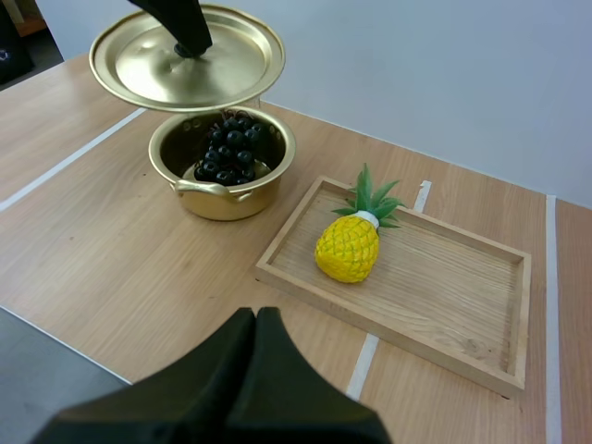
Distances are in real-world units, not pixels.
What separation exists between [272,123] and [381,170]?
0.559 ft

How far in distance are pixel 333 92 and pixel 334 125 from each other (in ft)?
0.179

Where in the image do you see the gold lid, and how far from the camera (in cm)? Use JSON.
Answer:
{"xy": [186, 60], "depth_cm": 32.4}

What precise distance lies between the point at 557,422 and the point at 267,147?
41.4 cm

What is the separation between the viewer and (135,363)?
0.318 m

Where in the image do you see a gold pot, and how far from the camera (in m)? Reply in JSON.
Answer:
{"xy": [227, 205], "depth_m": 0.396}

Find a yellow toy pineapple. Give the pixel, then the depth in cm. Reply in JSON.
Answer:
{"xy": [351, 242], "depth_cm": 34.1}

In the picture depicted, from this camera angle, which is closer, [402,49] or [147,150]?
[402,49]

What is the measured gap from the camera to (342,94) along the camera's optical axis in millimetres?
537

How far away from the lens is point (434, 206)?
1.546 ft

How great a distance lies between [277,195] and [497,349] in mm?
296

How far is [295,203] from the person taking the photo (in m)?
0.460

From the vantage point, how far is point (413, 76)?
1.553 feet

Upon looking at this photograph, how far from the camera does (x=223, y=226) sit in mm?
427

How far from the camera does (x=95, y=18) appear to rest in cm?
64.5

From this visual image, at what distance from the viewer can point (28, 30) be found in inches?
83.06

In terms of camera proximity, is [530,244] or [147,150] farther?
[147,150]

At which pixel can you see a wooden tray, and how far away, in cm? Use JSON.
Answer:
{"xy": [435, 288], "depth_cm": 38.2}

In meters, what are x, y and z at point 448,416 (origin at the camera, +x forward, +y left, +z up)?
(0.306, -0.128, -0.165)

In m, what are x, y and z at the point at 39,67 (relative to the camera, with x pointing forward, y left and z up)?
(1.994, 1.451, 0.883)

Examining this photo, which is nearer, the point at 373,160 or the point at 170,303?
the point at 170,303
